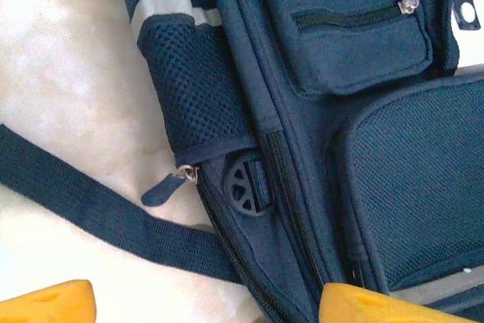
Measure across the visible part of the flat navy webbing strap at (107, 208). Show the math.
Real size ≈ 2.4 cm
Edge pixels: (94, 235), (116, 193)
Size in the image = √((116 − 94)² + (235 − 193)²) = 47 px
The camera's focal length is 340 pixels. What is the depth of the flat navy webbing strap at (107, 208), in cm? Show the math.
Depth = focal length × real size / size in the image = 340 × 2.4 / 47 = 17.4 cm
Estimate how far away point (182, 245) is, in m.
0.191
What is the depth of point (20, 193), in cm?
16.4
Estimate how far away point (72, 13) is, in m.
0.190
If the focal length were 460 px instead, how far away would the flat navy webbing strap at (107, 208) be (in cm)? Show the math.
Depth = focal length × real size / size in the image = 460 × 2.4 / 47 = 23.5 cm
